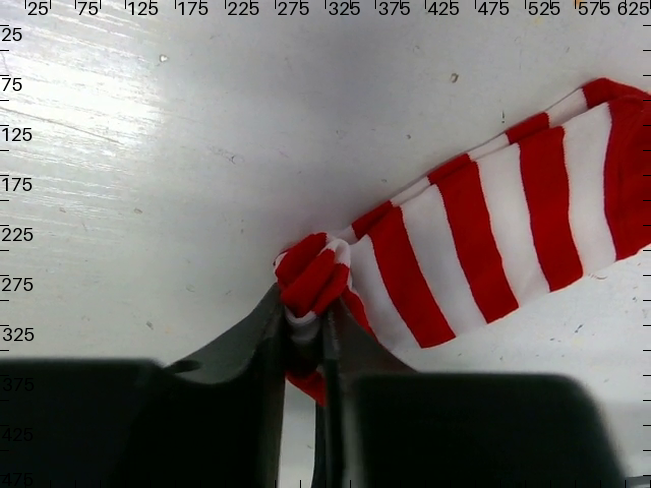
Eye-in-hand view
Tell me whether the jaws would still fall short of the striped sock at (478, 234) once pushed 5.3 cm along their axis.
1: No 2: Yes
1
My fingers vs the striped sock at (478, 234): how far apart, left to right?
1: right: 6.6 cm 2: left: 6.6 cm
1
